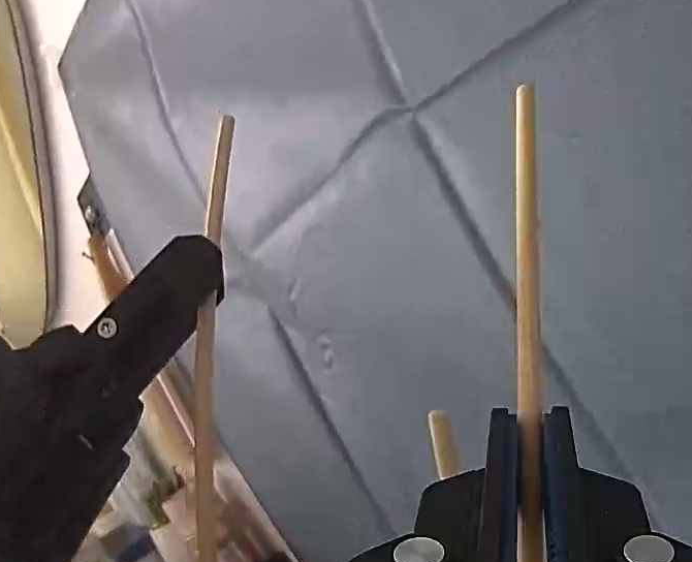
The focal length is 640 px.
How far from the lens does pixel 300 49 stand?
1.193 feet

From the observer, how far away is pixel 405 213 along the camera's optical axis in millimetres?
343

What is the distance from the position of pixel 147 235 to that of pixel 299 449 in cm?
23.2

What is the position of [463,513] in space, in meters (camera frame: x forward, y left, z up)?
(0.091, -0.016, -0.035)

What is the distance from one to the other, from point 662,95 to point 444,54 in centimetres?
11.1

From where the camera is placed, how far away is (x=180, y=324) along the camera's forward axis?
168 mm

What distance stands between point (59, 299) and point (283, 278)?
0.49 m

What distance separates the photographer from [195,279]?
6.71 inches

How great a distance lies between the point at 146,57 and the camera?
48.6cm

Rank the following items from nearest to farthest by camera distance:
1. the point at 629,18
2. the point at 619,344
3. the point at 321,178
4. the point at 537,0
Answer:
the point at 629,18
the point at 537,0
the point at 619,344
the point at 321,178

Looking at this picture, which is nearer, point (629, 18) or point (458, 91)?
point (629, 18)

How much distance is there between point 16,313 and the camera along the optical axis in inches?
36.76

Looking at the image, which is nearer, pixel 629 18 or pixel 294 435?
pixel 629 18

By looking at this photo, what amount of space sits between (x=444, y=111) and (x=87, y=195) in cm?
46.7

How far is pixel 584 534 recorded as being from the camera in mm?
81

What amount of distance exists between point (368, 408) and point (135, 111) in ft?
1.04

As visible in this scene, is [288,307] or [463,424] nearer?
[463,424]

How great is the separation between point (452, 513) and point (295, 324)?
356 mm

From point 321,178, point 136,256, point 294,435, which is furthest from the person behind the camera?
point 136,256

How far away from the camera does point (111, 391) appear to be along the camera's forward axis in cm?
15.7

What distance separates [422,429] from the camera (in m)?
0.39

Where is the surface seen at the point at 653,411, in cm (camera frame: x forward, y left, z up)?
(27.9, -14.7, -6.5)

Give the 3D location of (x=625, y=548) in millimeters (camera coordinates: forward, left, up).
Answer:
(73, -35, -36)
